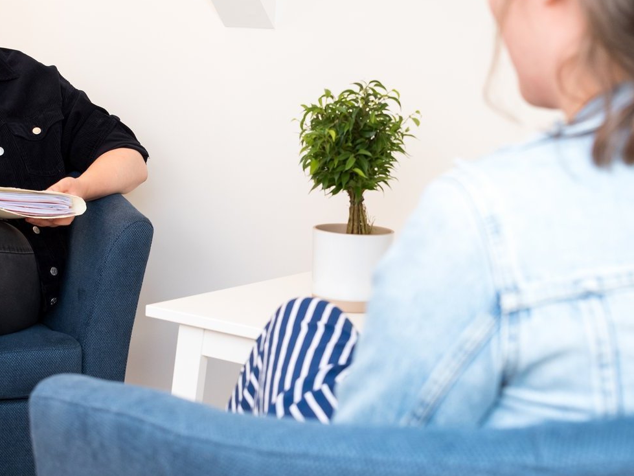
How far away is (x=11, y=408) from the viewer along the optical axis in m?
1.94

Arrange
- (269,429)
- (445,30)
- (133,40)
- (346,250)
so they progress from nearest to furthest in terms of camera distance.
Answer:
(269,429)
(346,250)
(445,30)
(133,40)

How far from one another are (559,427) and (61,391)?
0.34 m

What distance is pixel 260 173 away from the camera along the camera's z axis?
8.07 ft

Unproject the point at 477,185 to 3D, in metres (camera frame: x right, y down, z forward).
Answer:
(0.10, -0.03, 0.66)

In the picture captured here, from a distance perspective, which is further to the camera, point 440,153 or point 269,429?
point 440,153

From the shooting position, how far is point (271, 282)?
204 cm

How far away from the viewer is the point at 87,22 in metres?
2.69

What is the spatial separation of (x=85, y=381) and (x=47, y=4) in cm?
222

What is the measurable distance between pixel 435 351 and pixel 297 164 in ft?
5.72

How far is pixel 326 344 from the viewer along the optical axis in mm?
1011

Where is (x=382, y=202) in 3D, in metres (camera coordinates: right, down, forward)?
(0.14, -0.08, 2.28)

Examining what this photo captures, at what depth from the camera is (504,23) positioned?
793 mm

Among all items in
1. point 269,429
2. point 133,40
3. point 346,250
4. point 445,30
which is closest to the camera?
point 269,429

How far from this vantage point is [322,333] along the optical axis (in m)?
1.02

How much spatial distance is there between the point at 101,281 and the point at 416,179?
0.71 m

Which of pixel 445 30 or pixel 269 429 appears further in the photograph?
pixel 445 30

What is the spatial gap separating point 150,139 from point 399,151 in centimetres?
83

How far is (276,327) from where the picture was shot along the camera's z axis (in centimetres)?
106

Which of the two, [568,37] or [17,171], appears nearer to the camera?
[568,37]

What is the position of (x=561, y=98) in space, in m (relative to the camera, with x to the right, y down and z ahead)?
(0.18, -0.10, 0.77)

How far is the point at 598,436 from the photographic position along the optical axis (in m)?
0.60

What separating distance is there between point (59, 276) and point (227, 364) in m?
0.55
